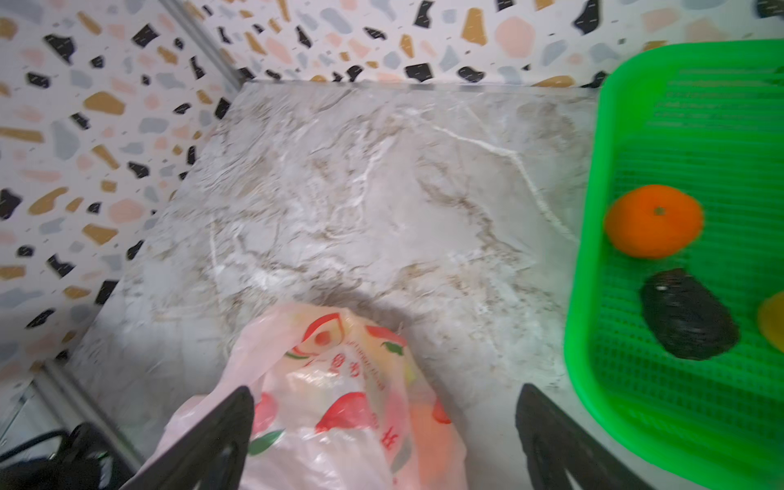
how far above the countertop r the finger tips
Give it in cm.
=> 26.3
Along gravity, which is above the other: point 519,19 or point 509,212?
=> point 519,19
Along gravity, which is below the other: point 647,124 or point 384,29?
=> point 647,124
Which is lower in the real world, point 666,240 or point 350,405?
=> point 666,240
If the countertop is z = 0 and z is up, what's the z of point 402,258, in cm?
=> 0.0
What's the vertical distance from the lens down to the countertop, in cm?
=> 36.6
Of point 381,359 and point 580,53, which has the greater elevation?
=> point 381,359
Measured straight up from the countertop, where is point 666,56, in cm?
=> 9.6
